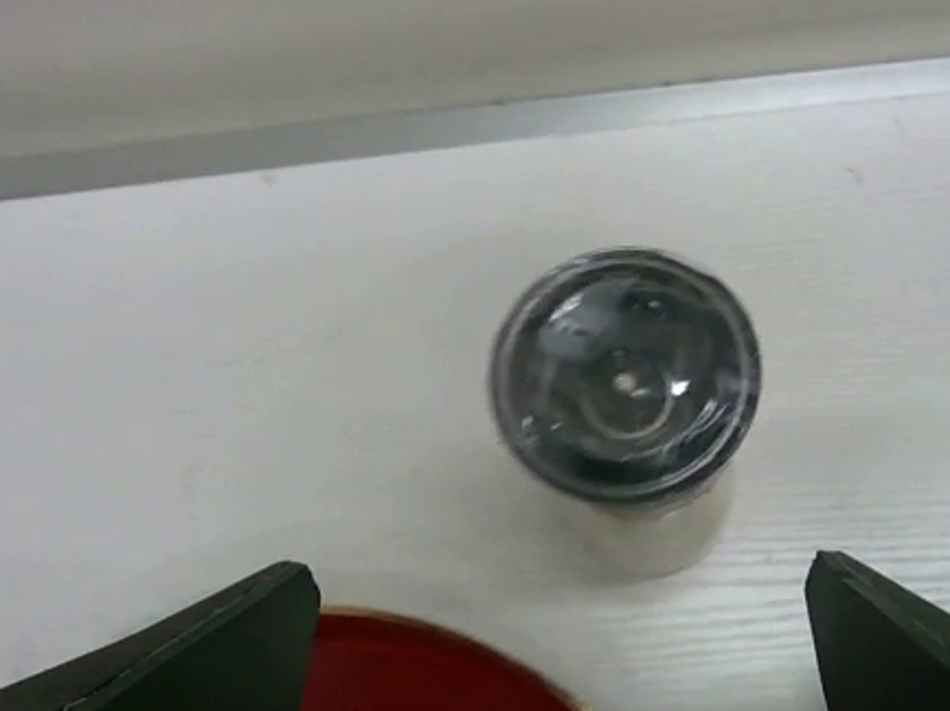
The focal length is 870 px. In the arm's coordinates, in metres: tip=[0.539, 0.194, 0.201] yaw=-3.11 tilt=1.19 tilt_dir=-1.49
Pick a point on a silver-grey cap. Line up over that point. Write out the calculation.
Silver-grey cap: pixel (626, 382)
Spot straight below the gripper: (633, 665)
Error right in the image ≈ 0.011 m
Error up in the image ≈ 0.051 m
Image right, in the arm's axes = (cos(yaw), sin(yaw)) = (cos(-3.11), sin(-3.11)) = (-1.000, -0.032)
Image up, in the arm's axes = (-sin(yaw), cos(yaw)) = (0.032, -1.000)
Move = error right × image right + error up × image up = 0.011 × (-1.000, -0.032) + 0.051 × (0.032, -1.000) = (-0.009, -0.051) m
Goal = tip + move = (0.539, 0.194) + (-0.009, -0.051) = (0.530, 0.143) m
Length of the move = √((-0.009)² + (-0.051)²) = 0.052 m
Lined up to begin with (within 0.02 m)? 0.052 ≥ 0.02, so no
